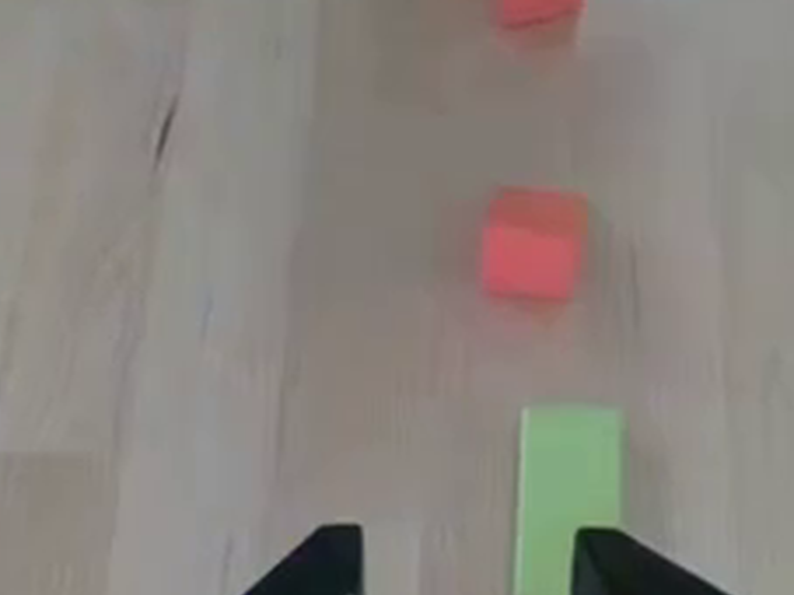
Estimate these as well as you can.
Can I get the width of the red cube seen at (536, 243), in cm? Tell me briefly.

Probably around 3.2 centimeters.

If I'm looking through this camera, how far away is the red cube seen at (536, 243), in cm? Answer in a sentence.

I'd estimate 35.9 centimeters.

